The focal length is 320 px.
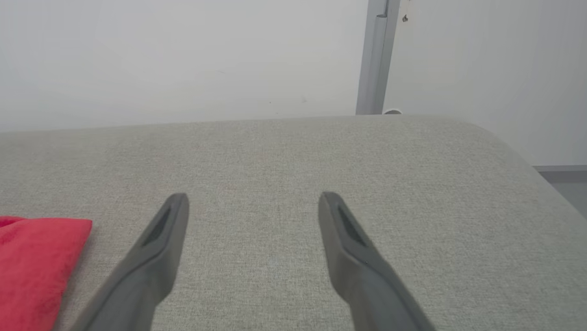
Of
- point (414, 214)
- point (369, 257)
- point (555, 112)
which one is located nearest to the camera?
point (369, 257)

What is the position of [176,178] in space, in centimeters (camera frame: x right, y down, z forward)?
(-12.6, 1.5, 33.2)

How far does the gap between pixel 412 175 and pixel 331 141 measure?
0.101m

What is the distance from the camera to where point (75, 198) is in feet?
0.990

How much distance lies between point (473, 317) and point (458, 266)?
0.040 meters

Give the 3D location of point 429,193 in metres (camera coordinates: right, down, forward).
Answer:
(0.132, 0.027, 0.337)

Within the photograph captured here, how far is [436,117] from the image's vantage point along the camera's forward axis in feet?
1.642

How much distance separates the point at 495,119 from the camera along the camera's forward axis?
793 millimetres

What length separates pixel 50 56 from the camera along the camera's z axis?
21.06 inches

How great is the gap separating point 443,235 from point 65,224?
31.6 centimetres

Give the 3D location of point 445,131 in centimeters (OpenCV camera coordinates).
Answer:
(20.3, -4.6, 46.1)

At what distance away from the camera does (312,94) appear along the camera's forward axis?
0.651m

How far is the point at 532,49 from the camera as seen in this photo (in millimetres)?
709

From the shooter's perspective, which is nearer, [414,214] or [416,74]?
[414,214]

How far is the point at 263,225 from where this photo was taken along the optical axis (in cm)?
28.6

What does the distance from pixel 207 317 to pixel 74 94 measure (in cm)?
58.2

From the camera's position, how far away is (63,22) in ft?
1.659

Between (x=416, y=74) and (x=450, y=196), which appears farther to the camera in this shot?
(x=416, y=74)

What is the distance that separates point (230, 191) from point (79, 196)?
159mm

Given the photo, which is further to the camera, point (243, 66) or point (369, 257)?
point (243, 66)

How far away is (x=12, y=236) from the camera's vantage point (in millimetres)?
214

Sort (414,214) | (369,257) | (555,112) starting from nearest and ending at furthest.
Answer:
(369,257) < (414,214) < (555,112)
